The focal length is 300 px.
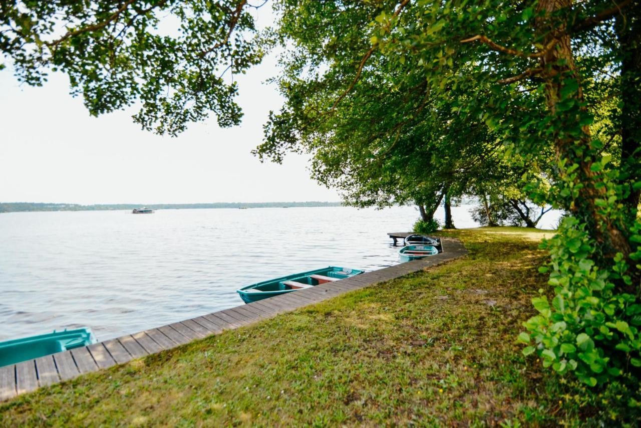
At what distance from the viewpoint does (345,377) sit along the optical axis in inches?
149

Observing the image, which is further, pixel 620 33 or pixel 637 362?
pixel 620 33

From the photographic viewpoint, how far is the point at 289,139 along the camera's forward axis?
601 centimetres

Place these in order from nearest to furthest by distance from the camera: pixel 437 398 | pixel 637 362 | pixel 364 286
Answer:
pixel 637 362 < pixel 437 398 < pixel 364 286

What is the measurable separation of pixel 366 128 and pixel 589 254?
5.68 m

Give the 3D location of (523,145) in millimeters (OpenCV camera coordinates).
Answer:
(2320, -789, 3396)

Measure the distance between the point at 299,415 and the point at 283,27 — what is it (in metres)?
8.86

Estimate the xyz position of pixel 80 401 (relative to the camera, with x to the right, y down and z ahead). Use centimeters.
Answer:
(-291, 227, 359)

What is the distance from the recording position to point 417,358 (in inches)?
163

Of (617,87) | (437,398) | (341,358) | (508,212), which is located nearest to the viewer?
(437,398)

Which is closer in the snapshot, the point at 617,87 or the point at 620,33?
the point at 620,33

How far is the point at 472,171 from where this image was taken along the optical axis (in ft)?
37.5

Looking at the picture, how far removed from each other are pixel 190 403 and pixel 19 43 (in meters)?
5.07

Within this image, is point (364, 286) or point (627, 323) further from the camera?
point (364, 286)

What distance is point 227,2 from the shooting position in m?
5.95

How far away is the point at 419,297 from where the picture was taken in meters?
6.95

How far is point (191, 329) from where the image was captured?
593 centimetres

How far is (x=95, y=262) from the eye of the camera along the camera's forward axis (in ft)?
75.9

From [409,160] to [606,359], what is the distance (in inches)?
262

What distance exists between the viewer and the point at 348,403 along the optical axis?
3.29 metres

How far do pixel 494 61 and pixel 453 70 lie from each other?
13.1 feet

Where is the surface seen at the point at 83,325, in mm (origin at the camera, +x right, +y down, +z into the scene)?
(-8628, 4054, 10789)

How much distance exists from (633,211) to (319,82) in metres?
5.61
